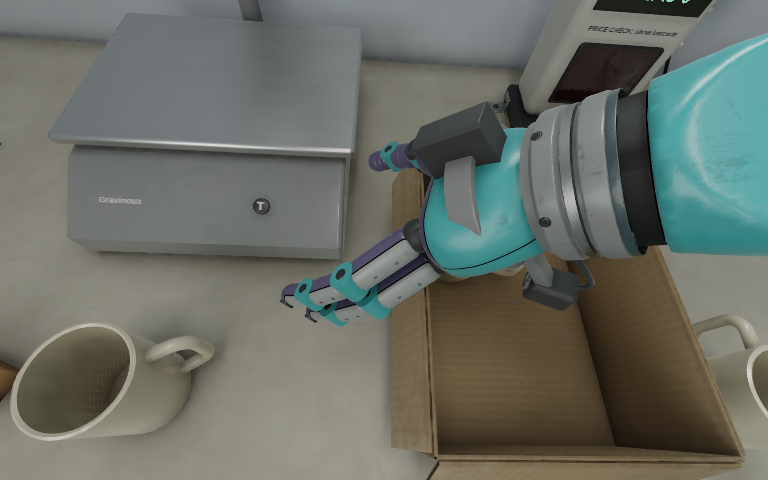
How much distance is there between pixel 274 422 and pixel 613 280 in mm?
369

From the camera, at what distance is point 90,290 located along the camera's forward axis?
38.6 centimetres

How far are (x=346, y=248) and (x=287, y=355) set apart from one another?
14.1 centimetres

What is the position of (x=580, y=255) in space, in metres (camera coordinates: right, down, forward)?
(0.072, 0.006, 0.126)

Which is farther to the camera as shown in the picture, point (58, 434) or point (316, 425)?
point (316, 425)

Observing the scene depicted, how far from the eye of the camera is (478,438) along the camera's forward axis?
1.102 feet

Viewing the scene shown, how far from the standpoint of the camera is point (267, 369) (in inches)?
14.10

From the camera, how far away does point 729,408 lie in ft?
0.958

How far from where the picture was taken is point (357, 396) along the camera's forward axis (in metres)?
0.351

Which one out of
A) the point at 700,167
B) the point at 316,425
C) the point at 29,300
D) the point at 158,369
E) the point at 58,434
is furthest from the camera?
the point at 29,300

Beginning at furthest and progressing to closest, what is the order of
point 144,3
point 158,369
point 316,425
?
point 144,3
point 316,425
point 158,369

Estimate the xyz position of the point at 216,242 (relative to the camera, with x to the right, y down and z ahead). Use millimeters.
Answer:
(-185, 3, 379)

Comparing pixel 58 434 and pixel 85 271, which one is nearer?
pixel 58 434

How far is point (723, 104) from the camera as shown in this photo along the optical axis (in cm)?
8.9

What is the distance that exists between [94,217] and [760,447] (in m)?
0.668

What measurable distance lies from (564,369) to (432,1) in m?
0.545

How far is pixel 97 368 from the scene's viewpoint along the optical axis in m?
0.313

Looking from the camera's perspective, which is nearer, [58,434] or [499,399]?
[58,434]

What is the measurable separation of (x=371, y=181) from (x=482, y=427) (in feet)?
1.066

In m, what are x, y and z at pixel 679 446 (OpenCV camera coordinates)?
(0.234, 0.164, 0.272)

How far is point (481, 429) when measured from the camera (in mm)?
340

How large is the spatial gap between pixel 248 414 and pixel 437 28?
609mm

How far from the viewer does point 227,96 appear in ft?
1.304
